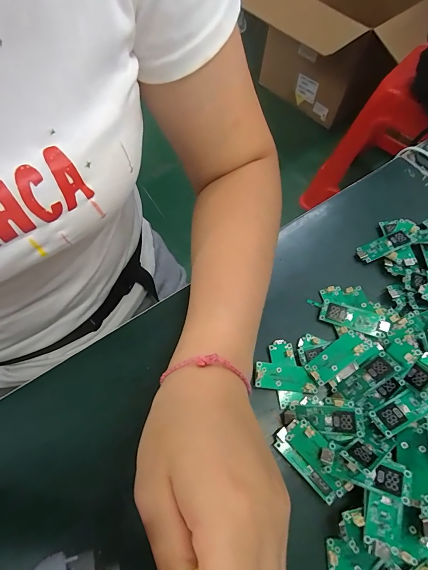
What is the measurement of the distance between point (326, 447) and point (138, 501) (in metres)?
0.137

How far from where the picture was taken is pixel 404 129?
851mm

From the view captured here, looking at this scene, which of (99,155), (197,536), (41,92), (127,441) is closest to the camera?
(197,536)

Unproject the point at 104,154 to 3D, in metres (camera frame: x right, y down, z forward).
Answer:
(-0.060, -0.071, 0.175)

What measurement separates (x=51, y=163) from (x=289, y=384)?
0.213 metres

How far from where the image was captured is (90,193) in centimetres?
17.8

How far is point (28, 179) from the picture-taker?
0.153 metres

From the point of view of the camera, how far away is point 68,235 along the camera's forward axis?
0.621ft

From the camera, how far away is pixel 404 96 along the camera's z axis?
84.4cm

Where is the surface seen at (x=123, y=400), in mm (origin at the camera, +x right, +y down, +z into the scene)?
(-68, 86, 239)

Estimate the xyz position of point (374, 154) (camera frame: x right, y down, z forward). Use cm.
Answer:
(71.1, -58.2, 145.6)

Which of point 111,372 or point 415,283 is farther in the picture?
point 415,283

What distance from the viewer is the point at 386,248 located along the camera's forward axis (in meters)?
0.301

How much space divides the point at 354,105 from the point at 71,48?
1471 millimetres

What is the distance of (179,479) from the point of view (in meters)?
0.121

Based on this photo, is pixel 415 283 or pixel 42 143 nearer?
pixel 42 143

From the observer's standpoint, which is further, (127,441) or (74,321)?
(74,321)

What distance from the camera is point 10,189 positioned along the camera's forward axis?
15.1 cm

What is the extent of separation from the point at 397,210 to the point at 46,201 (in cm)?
37.8

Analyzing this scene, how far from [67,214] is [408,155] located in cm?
37.7

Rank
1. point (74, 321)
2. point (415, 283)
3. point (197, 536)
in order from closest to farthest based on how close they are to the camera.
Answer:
point (197, 536), point (415, 283), point (74, 321)

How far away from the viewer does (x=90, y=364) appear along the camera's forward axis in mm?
249

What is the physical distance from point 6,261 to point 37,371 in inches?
8.26
